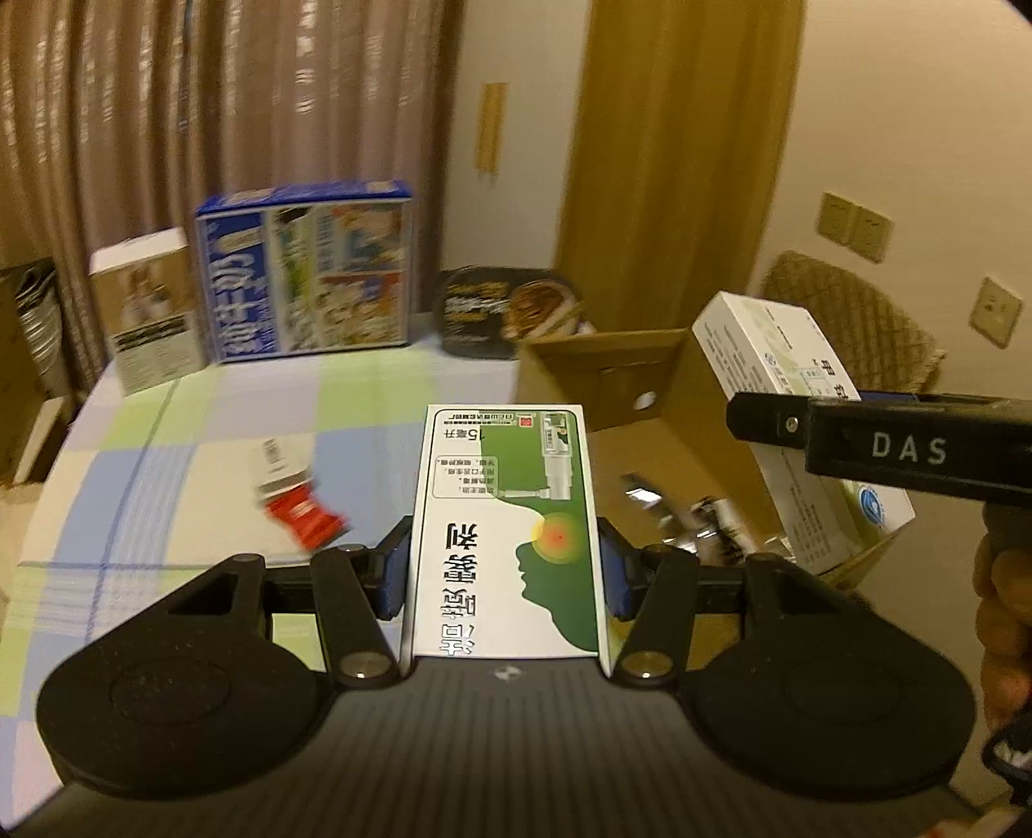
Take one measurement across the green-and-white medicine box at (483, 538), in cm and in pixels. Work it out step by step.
Real span ~ 5.2 cm
Edge pixels: (412, 538), (598, 539)
Span in pixels = sqrt((598 - 412)**2 + (539 - 538)**2) = 186 px
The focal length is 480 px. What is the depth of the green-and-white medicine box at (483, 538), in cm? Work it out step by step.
Distance = focal length * real span / span in pixels = 480 * 5.2 / 186 = 13.4 cm
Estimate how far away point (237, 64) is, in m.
0.943
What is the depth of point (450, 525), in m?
0.132
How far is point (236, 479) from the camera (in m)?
0.436
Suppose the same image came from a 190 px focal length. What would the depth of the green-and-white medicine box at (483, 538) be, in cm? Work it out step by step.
Distance = focal length * real span / span in pixels = 190 * 5.2 / 186 = 5.3 cm
